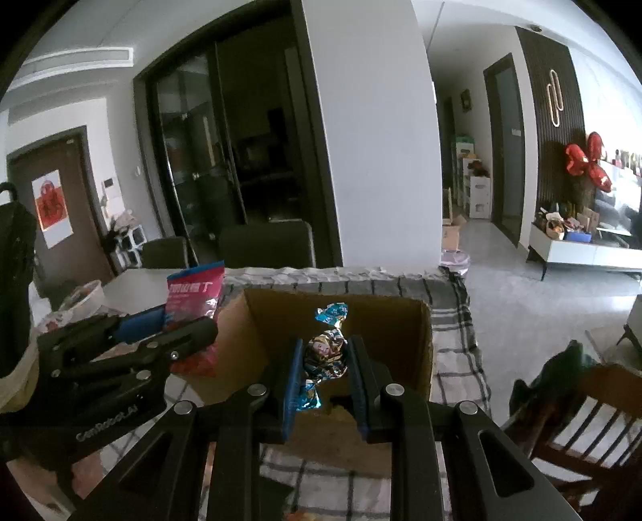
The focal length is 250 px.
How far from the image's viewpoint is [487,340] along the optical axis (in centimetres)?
119.2

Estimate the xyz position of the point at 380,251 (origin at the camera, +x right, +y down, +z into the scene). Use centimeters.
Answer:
(32.7, -14.4, 142.3)

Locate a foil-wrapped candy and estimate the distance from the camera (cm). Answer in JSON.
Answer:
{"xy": [325, 353], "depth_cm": 11.1}

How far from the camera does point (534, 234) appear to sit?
5.212 ft

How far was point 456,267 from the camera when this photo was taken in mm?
1482

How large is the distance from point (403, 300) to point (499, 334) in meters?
1.404

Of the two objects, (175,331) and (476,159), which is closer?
(175,331)

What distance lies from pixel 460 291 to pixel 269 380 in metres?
0.491

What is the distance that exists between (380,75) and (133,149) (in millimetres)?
2005

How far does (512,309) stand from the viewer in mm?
1338

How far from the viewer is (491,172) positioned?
2.507 meters

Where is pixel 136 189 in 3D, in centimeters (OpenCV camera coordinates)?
(-168.8, -77.8, 164.0)

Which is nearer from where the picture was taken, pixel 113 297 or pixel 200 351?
pixel 200 351

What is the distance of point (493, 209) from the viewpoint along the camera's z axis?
266.1cm

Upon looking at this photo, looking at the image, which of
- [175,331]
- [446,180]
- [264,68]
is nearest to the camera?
[175,331]

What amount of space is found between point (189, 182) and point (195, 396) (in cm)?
181.7

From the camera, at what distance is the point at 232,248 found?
801mm

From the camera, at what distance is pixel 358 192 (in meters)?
1.274
